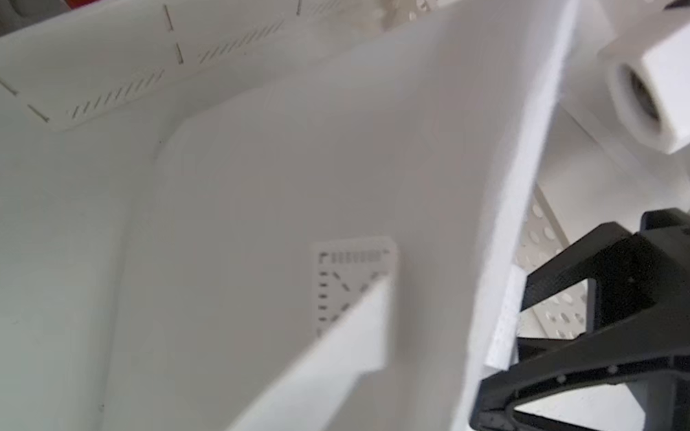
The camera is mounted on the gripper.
Comparing point [638, 334] with point [132, 124], the object at greater depth is point [132, 124].
The actual distance between point [132, 124] and point [458, 430] is close to 290 mm.
The range from the camera to point [45, 28] is 224 mm.
The z-distance from the camera to point [669, 89] is 119 mm.
Between point [45, 28] and point [669, 89], the distance is 242 mm.
Looking through the camera, point [14, 82] is about 244 mm away.
